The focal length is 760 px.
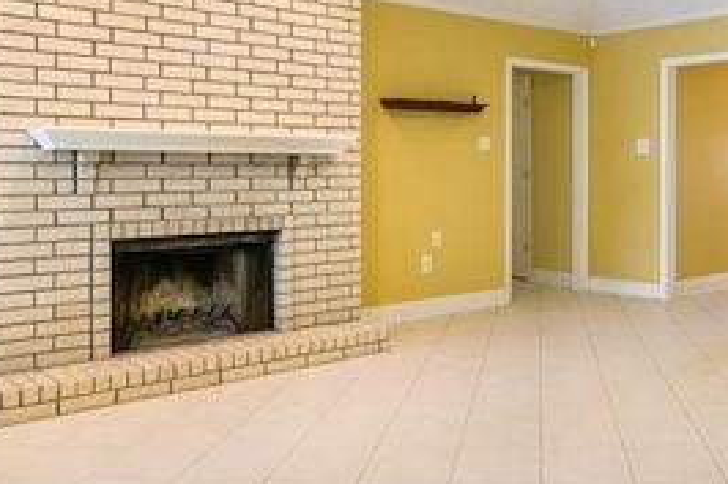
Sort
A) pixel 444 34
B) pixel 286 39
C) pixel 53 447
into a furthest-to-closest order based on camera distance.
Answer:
1. pixel 444 34
2. pixel 286 39
3. pixel 53 447

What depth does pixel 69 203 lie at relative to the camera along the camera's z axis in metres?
4.48

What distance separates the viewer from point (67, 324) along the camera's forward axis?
14.9 ft

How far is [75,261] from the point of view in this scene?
453 centimetres

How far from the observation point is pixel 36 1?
4.31 m

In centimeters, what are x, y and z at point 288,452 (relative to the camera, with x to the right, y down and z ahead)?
(-28, 89, 352)

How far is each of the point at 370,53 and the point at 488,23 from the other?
1185mm

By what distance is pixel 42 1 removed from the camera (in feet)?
14.2

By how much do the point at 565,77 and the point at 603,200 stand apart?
1.34 metres

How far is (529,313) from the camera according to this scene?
632 centimetres

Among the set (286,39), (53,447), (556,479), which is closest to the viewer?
(556,479)

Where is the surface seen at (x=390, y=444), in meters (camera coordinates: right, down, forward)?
(0.15, 0.89, 3.53)

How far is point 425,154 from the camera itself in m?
6.22

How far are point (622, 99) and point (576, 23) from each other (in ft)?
2.80

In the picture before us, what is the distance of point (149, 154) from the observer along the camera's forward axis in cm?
469

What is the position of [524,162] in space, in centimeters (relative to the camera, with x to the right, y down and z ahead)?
(174, -85, 790)

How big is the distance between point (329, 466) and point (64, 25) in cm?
272

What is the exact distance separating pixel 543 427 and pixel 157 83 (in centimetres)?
290

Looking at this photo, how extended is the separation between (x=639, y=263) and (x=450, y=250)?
192 centimetres

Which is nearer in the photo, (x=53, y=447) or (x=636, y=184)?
(x=53, y=447)

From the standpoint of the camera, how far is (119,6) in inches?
178

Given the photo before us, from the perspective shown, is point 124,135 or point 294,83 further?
point 294,83

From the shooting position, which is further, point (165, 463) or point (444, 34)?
point (444, 34)
